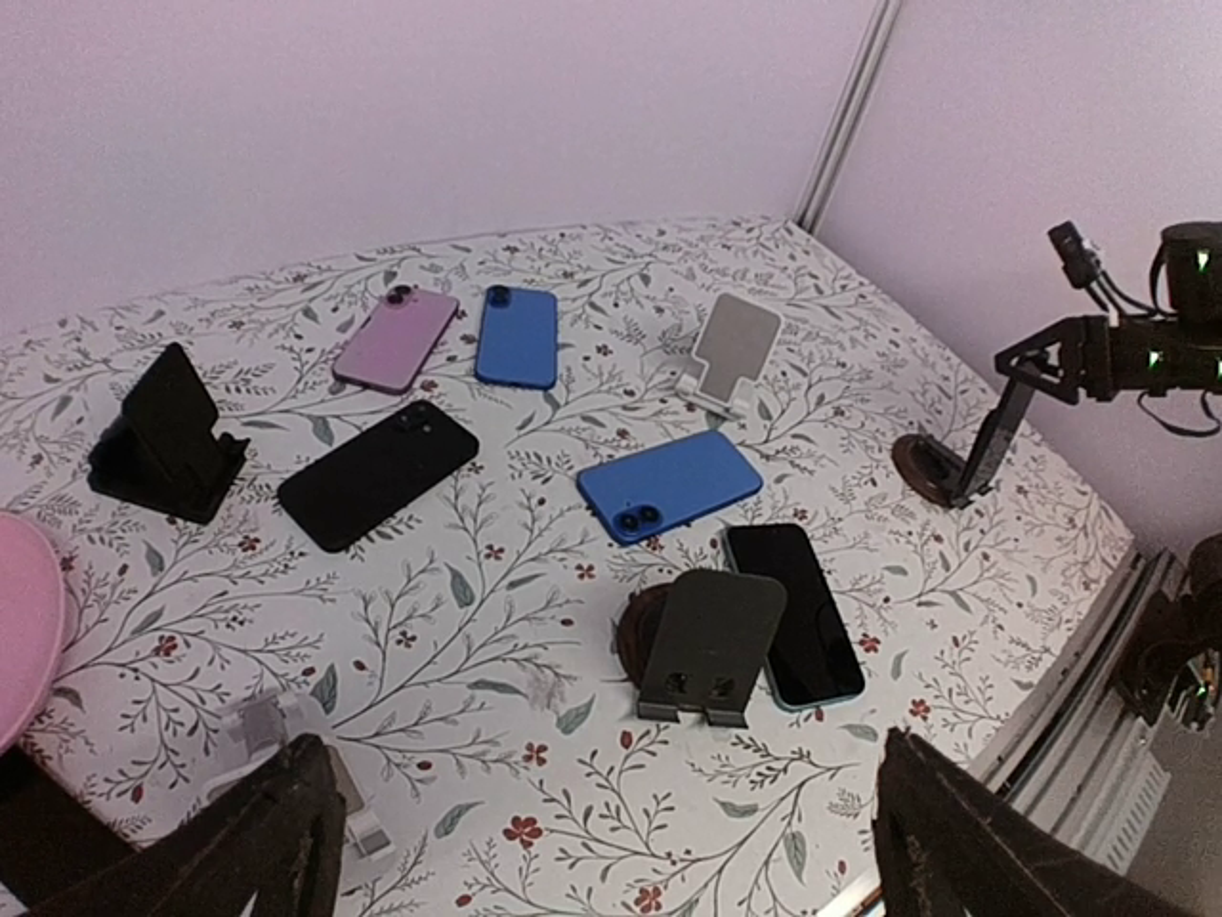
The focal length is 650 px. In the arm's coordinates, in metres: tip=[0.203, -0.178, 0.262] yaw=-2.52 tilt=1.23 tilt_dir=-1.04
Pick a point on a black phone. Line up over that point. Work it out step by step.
Black phone: at (371, 476)
Spot straight below the gripper: (486, 898)
Error right in the image ≈ -0.109 m
Error up in the image ≈ 0.265 m
Image right, in the arm's axes = (cos(yaw), sin(yaw)) = (cos(-2.52), sin(-2.52)) = (-0.813, -0.582)
Image up, in the arm's axes = (-sin(yaw), cos(yaw)) = (0.582, -0.813)
Move = error right × image right + error up × image up = -0.109 × (-0.813, -0.582) + 0.265 × (0.582, -0.813) = (0.243, -0.152) m
Goal = tip + move = (0.203, -0.178) + (0.243, -0.152) = (0.446, -0.330) m
Distance to move = √(0.243² + (-0.152)²) = 0.287 m
Lined up to begin with (within 0.02 m)? 0.287 ≥ 0.02, so no
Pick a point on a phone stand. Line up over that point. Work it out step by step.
Phone stand: at (159, 459)
Spot straight below the gripper: (486, 898)
Error right in the image ≈ -0.236 m
Error up in the image ≈ 0.203 m
Image right, in the arm's axes = (cos(yaw), sin(yaw)) = (cos(-2.52), sin(-2.52)) = (-0.813, -0.582)
Image up, in the arm's axes = (-sin(yaw), cos(yaw)) = (0.582, -0.813)
Move = error right × image right + error up × image up = -0.236 × (-0.813, -0.582) + 0.203 × (0.582, -0.813) = (0.310, -0.028) m
Goal = tip + move = (0.203, -0.178) + (0.310, -0.028) = (0.513, -0.206) m
Distance to move = √(0.310² + (-0.028)²) = 0.311 m
Lined up to begin with (within 0.02 m)? 0.311 ≥ 0.02, so no
